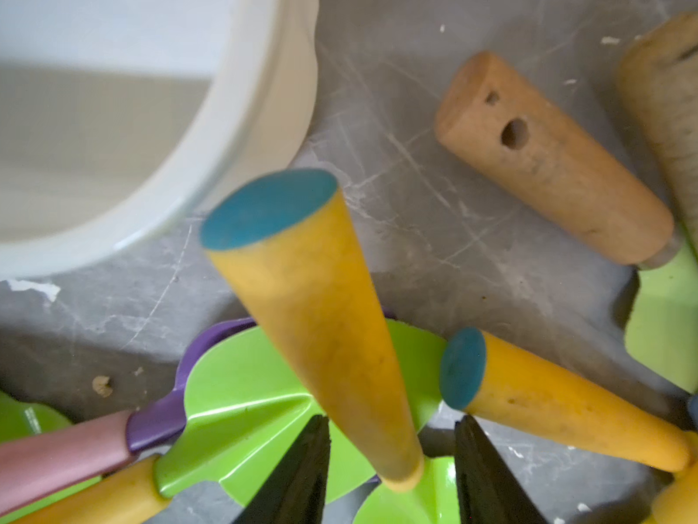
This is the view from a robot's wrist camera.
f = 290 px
Suppose the pink handle at 51,453 were carried across to the other side of the gripper. Would the gripper then be to the right of it, as the camera sees it?
no
If the yellow handle at 121,501 were knocked straight sideways toward the farther of the photo's left and right edges, which edge would it head for, left or right?
right
Viewing this photo on a small screen that starts at the top and scrolls down, which of the pink handle at 51,453 or the wooden shovel handle at 501,128 comes into view last?
the pink handle
Which sits closer to the frame's right border: the wooden shovel handle at 501,128 or the pink handle at 51,453?
the wooden shovel handle
Suppose the image is mirrored across its horizontal midline. Is the yellow handle at 121,501 then right or left of centre?
left
